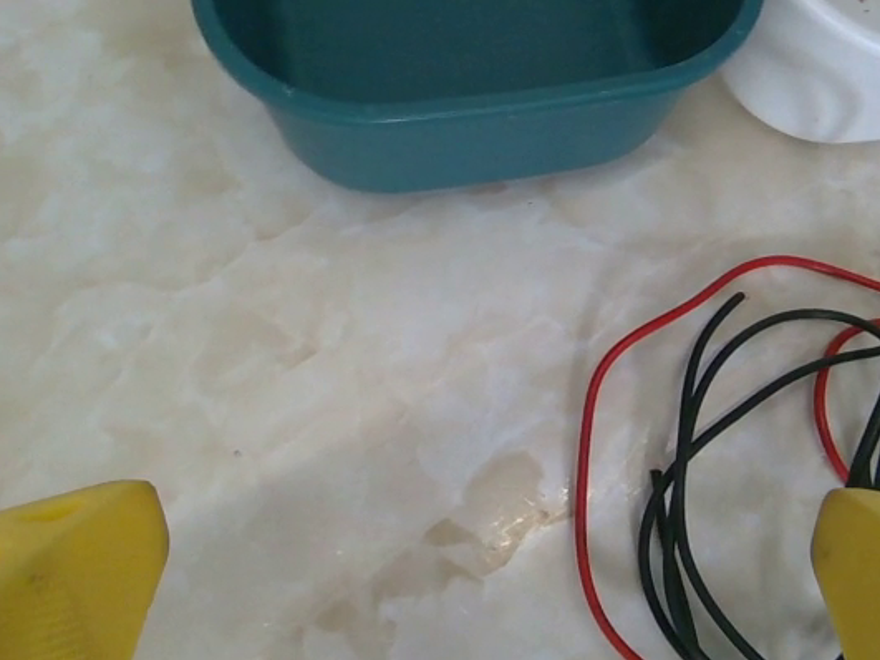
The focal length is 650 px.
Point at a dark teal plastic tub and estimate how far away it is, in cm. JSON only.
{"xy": [435, 33], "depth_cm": 25.2}
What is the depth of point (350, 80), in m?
0.240
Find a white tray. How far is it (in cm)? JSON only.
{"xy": [832, 67], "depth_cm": 19.9}
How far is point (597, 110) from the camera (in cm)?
17.8
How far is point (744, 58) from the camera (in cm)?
22.7
